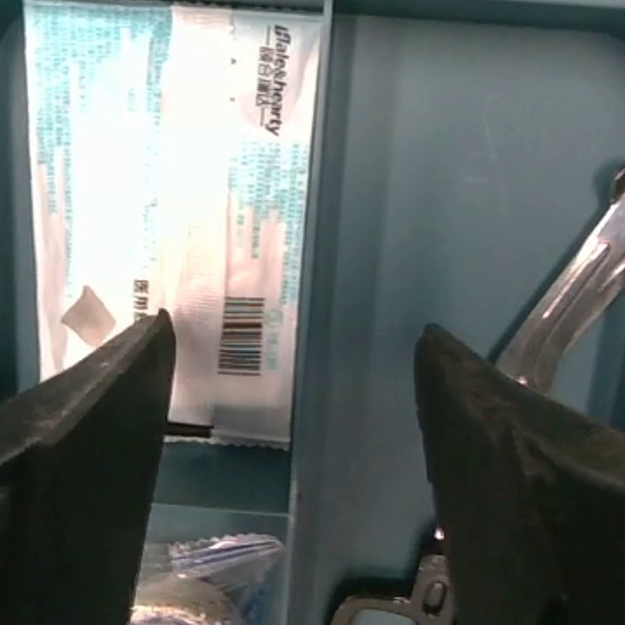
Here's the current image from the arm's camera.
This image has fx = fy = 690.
Compute the distance along the gripper's forward axis from the finger tips to the medicine kit. Answer: 3.7 centimeters
How far away is the barcode at <244, 314> from the hand's fingertips? Answer: 1.1 centimeters
From the wrist camera view, is the medicine kit on the gripper's left side? Answer: No
